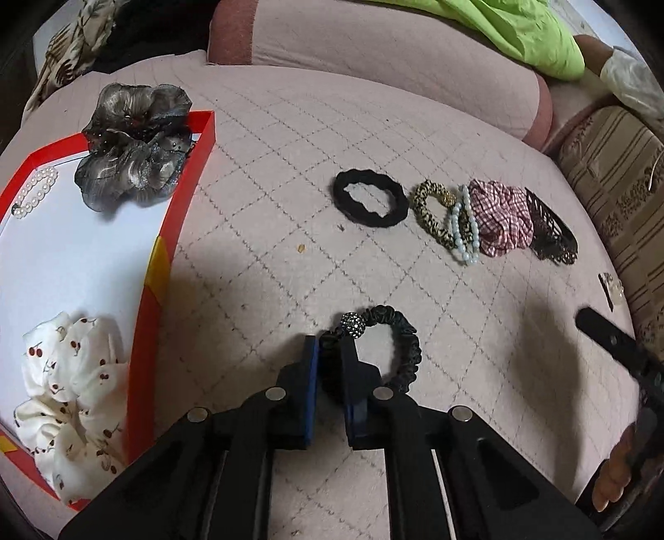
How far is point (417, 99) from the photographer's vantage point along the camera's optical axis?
1.071 feet

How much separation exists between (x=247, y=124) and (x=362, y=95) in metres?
0.176

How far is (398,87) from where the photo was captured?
36.7 centimetres

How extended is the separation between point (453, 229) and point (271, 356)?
15.9cm

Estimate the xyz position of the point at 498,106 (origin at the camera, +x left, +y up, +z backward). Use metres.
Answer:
(-0.361, 0.367, -0.363)

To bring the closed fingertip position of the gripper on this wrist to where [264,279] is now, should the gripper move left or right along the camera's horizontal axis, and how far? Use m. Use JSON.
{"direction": "left", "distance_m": 0.035}

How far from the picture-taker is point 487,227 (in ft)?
0.576

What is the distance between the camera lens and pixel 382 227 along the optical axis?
170 mm

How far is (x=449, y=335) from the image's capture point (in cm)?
14.3

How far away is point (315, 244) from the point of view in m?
0.152

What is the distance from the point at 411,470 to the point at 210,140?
8.67 inches

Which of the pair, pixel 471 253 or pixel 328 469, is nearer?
pixel 328 469

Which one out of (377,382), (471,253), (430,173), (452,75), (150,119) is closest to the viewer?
(377,382)

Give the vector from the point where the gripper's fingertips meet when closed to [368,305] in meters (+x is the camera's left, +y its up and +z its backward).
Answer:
(-0.021, 0.020, -0.010)

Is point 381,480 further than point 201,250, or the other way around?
point 201,250

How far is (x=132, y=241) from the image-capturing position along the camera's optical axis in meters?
0.119

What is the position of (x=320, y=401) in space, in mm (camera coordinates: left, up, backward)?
(5, -59, -111)

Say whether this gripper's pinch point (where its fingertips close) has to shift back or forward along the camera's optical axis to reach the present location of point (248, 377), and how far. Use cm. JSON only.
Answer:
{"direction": "back", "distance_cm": 2.1}

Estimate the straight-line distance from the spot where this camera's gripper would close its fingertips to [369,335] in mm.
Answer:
22

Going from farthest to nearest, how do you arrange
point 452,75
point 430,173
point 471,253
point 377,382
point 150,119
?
point 452,75 > point 430,173 > point 471,253 > point 150,119 > point 377,382

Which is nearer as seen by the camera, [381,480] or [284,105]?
[381,480]

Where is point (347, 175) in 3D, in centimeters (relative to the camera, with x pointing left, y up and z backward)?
(-1.3, 7.7, -18.2)

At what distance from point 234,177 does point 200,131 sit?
6.0cm

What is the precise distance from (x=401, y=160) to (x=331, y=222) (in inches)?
4.43

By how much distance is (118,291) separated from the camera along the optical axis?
0.105 metres

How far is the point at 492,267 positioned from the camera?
0.595 ft

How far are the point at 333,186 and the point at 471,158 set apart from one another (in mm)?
210
